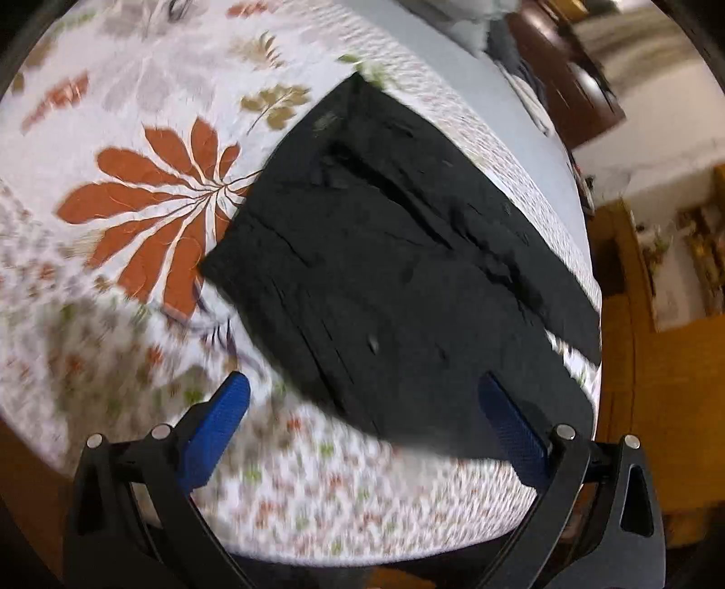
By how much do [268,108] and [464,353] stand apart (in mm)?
310

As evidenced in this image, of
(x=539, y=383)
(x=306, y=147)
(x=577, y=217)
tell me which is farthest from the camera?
(x=577, y=217)

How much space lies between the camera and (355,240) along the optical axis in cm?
21.9

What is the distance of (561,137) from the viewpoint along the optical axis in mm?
1283

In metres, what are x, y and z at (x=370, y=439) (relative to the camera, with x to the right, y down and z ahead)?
(0.005, 0.112, 0.201)

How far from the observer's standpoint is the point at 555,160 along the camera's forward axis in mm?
905

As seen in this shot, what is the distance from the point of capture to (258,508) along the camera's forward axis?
0.14 metres

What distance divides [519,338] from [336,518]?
0.32m

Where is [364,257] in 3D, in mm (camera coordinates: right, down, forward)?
(0, -32, 220)

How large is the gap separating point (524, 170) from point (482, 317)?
54.5 cm

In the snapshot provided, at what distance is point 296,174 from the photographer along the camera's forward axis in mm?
205

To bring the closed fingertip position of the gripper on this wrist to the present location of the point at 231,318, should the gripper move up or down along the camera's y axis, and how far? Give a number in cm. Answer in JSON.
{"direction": "up", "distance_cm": 2.1}

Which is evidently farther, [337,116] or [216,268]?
[337,116]

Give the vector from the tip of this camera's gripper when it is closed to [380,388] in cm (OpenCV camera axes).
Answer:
(1.3, 3.5, 7.5)

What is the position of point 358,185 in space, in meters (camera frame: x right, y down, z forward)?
(-0.005, -0.102, 0.239)

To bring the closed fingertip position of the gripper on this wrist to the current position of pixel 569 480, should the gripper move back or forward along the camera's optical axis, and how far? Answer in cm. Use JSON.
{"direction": "back", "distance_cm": 8.4}

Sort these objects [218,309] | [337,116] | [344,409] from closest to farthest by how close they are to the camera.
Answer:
[218,309] < [344,409] < [337,116]

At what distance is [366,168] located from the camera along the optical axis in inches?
9.94

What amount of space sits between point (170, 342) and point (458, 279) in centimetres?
26.3

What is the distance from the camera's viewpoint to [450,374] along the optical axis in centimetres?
24.9

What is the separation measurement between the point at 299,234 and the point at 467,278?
189mm

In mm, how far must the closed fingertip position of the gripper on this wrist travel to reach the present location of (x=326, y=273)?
87

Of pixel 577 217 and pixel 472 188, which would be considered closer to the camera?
pixel 472 188

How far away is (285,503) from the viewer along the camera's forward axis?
155 mm

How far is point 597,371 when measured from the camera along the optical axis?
2.152ft

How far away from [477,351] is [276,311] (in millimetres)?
214

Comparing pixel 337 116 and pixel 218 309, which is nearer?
pixel 218 309
